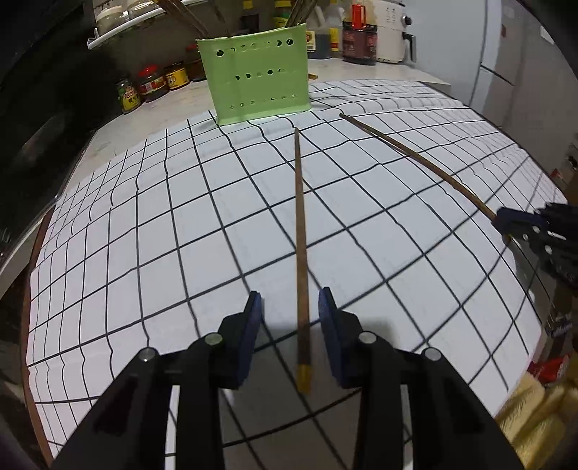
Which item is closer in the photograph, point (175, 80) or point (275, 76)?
point (275, 76)

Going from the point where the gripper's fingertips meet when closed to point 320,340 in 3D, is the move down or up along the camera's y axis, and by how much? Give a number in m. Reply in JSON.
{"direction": "down", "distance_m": 0.019}

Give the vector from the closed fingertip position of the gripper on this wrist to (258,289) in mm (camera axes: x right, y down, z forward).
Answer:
(-18, -6, 5)

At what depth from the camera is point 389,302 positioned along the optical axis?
0.125m

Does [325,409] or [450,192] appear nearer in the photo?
[325,409]

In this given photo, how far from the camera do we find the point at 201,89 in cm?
44.0

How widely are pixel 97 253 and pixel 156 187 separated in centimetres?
9.5

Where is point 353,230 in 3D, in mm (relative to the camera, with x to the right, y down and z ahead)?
(46, -10, 156)

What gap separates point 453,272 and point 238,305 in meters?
0.151

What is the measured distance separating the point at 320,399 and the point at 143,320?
0.125 metres

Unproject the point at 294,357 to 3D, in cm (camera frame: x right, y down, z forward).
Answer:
(0.3, 6.2, 11.2)

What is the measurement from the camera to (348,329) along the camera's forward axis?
8.5cm

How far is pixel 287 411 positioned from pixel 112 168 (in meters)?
0.382

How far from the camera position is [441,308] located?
11.7 centimetres

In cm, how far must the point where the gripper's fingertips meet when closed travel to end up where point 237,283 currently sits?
3.4

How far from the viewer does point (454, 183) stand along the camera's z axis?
0.179 metres

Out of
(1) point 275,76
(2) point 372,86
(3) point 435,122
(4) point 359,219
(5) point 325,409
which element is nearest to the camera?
(5) point 325,409

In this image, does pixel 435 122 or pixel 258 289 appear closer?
pixel 258 289

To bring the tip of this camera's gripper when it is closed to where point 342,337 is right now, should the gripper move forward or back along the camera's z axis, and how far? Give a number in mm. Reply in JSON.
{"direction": "back", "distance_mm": 50}

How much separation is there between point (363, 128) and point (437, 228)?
0.522 ft

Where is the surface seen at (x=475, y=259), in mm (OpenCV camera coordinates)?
(149, 13, 132)

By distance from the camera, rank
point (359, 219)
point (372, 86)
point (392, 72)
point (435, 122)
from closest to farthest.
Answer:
point (359, 219) < point (435, 122) < point (372, 86) < point (392, 72)

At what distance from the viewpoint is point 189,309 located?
0.425 feet

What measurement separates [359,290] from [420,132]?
0.833 feet

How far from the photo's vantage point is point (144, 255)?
0.156m

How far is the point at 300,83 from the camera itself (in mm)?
244

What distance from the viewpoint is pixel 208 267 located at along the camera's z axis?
0.147m
